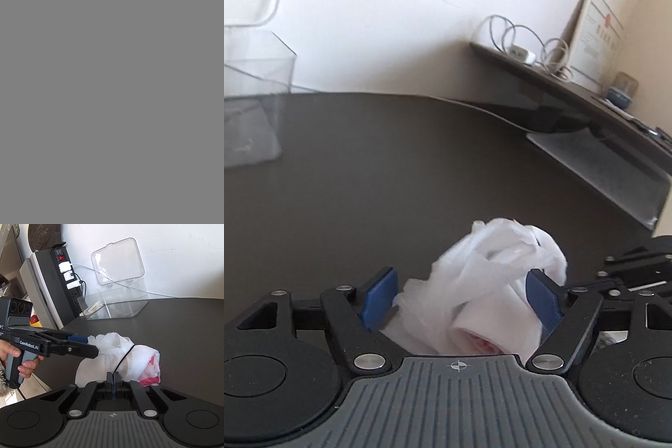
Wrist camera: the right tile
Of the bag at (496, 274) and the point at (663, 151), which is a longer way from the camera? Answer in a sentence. For the bag at (496, 274) versus the point at (663, 151), the deeper object is the point at (663, 151).
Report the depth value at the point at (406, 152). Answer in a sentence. The distance between the camera and the point at (406, 152) comes out to 0.36 m.
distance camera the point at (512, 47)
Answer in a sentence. The point at (512, 47) lies at roughly 0.51 m from the camera.
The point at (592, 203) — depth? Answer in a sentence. The depth at the point at (592, 203) is 0.45 m.
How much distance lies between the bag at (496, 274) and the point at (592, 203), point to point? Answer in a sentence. A string stretched from the bag at (496, 274) to the point at (592, 203) would measure 0.36 m.
